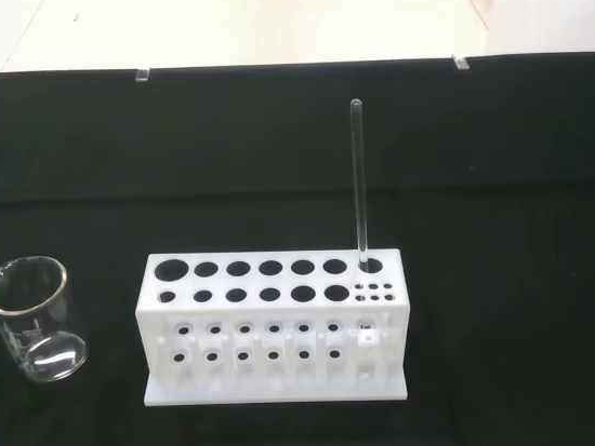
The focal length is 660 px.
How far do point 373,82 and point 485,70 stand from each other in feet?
0.585

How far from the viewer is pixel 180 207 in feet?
2.592

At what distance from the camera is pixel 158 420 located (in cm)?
56.9

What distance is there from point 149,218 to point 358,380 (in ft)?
1.082

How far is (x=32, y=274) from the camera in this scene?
58.8 centimetres

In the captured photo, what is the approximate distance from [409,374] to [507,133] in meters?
0.440

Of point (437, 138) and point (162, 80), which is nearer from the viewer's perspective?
point (437, 138)

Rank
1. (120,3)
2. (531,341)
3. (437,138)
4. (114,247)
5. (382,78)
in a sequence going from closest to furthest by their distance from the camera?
(531,341)
(114,247)
(437,138)
(382,78)
(120,3)

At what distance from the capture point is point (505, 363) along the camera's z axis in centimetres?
60.8

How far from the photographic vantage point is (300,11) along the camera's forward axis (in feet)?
9.574

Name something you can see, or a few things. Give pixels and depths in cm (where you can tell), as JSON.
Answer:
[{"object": "glass rod", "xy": [360, 183]}, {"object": "rack", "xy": [278, 338], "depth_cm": 56.6}]

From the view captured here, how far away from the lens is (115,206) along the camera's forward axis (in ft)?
2.599

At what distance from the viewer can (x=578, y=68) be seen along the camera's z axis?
3.411 feet

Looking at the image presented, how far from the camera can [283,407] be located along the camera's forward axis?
57.6cm

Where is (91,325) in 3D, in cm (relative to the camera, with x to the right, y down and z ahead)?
(-20.2, 10.1, 65.2)

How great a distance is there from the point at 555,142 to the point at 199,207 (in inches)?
18.85

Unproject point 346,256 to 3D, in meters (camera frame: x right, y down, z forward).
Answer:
(0.044, 0.030, 0.593)

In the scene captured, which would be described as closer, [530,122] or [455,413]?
[455,413]
